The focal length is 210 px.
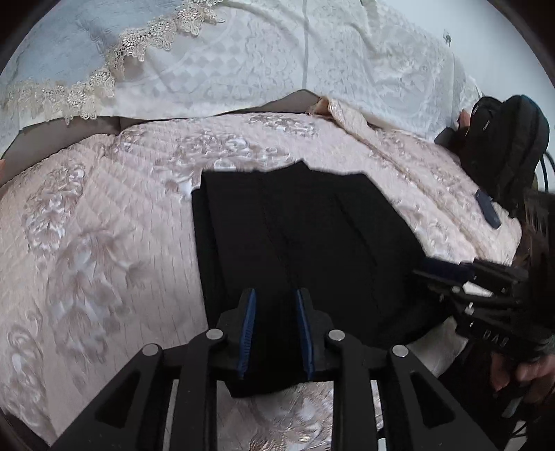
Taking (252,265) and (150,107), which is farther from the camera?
(150,107)

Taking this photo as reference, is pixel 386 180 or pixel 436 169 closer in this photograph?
pixel 386 180

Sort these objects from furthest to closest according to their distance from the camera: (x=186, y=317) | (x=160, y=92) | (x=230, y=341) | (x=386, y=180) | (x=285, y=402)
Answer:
1. (x=160, y=92)
2. (x=386, y=180)
3. (x=186, y=317)
4. (x=285, y=402)
5. (x=230, y=341)

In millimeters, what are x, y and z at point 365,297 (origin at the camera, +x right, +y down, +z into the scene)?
(72, 46, 153)

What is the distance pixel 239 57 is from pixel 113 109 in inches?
12.70

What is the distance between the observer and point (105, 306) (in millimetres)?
124

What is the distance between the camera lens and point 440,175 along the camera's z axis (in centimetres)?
42.7

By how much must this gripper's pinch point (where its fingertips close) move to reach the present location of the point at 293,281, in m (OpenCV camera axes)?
(0.015, -0.004, 0.020)

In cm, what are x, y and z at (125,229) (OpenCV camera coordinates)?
(-15.2, -0.9, 17.9)

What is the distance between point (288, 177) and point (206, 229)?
0.114 m

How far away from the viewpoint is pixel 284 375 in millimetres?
110

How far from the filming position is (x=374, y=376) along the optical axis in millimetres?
60

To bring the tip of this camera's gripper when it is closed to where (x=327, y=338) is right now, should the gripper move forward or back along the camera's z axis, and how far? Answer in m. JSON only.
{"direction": "back", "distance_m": 0.057}

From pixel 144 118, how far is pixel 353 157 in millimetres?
465

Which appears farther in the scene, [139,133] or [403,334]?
[139,133]

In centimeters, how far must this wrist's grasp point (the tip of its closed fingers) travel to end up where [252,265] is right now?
2.8

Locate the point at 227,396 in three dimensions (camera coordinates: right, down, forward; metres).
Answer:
(-0.029, 0.097, 0.103)

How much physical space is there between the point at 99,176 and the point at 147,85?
25.2 cm

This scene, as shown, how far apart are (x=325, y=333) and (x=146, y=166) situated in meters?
0.311

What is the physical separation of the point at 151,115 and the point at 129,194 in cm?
29.5

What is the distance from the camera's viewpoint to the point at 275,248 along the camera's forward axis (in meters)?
0.163

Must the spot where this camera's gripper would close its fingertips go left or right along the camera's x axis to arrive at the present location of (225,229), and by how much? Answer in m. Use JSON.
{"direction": "left", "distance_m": 0.037}

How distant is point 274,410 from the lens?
0.101 metres

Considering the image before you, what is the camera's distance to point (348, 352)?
6.5cm

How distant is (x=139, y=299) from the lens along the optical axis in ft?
0.443

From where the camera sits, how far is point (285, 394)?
109 millimetres

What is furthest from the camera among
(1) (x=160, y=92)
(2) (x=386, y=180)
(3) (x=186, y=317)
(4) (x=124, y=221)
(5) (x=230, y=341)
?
(1) (x=160, y=92)
